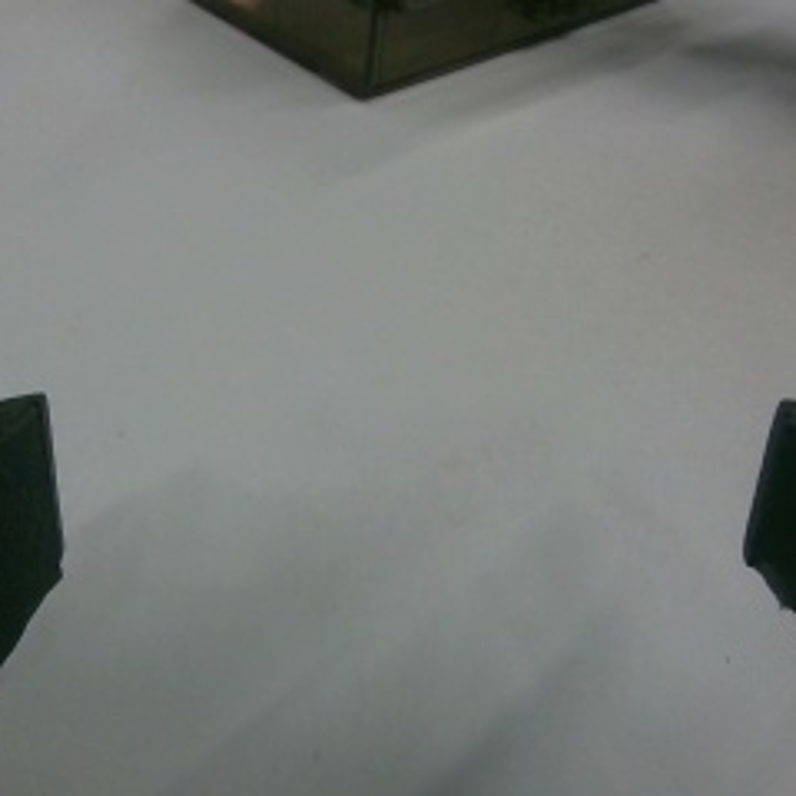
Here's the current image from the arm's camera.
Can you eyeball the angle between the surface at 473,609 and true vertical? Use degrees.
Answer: 90
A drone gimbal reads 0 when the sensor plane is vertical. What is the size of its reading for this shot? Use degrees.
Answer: 47
